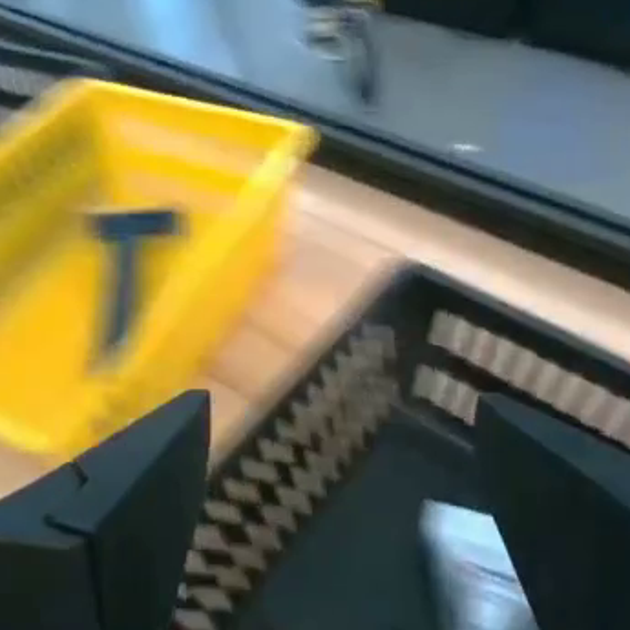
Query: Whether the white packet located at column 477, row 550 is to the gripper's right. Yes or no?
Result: Yes
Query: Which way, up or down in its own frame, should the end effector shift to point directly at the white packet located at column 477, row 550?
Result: Down
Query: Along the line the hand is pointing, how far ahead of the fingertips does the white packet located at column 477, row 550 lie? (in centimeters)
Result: 3.2 cm
